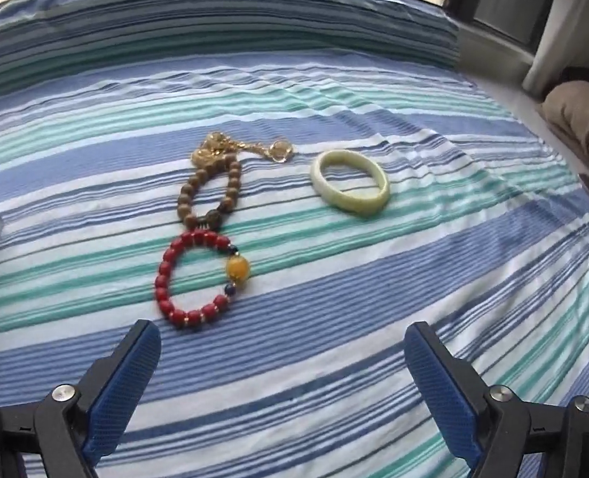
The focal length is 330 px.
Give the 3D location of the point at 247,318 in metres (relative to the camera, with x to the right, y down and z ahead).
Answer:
(-0.030, 0.051, 0.206)

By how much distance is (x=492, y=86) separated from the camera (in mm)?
699

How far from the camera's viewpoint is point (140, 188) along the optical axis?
0.839 feet

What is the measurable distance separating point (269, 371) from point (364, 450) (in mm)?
77

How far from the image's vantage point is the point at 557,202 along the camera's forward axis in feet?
1.283

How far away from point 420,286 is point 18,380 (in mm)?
299

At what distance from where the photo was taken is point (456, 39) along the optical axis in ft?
2.080

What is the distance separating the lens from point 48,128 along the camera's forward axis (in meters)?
0.284

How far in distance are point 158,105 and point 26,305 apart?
26.5cm

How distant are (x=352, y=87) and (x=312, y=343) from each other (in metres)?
0.387

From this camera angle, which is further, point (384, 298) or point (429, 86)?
point (429, 86)

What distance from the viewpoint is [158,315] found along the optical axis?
19.4cm

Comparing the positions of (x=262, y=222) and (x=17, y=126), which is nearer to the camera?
(x=262, y=222)

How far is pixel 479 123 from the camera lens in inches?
19.02

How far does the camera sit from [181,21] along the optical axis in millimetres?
407

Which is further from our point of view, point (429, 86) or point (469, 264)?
point (429, 86)

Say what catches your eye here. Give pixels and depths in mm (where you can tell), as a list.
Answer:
- round pendant (281, 150): 314 mm
- brown wooden bead bracelet (211, 191)

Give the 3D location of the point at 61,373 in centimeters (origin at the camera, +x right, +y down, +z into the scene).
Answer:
(-14.2, 8.4, 15.3)
